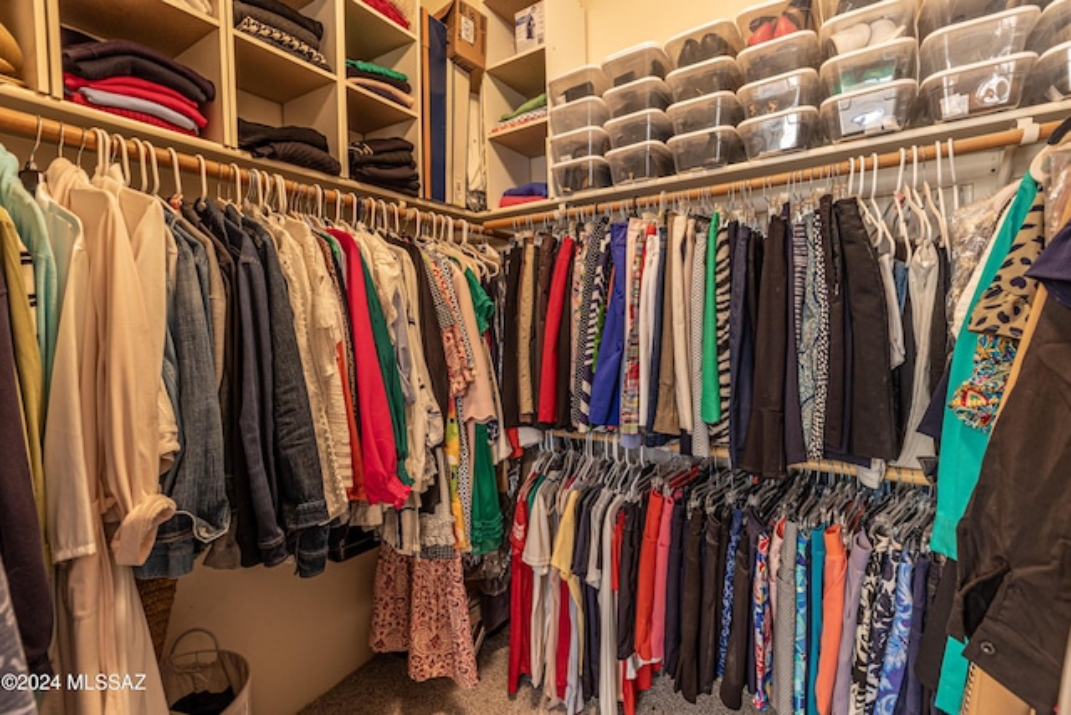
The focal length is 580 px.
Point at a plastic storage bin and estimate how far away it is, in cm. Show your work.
Pixel: (976, 87)
Endpoints: (921, 104), (1036, 59)
Span in the image = √((1036 - 921)² + (104 - 59)²) = 123 px
Actual span ≈ 21.9 cm
Depth = focal length × actual span / span in the image = 580 × 21.9 / 123 = 103.3 cm
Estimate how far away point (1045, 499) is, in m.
0.585
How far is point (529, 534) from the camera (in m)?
1.456
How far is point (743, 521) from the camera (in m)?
1.205
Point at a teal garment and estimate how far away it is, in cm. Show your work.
Pixel: (963, 365)
Endpoints: (937, 551), (1028, 174)
Span in the image = √((1028 - 937)² + (551 - 174)²) = 388 px
Actual span ≈ 51.8 cm
Depth = focal length × actual span / span in the image = 580 × 51.8 / 388 = 77.4 cm
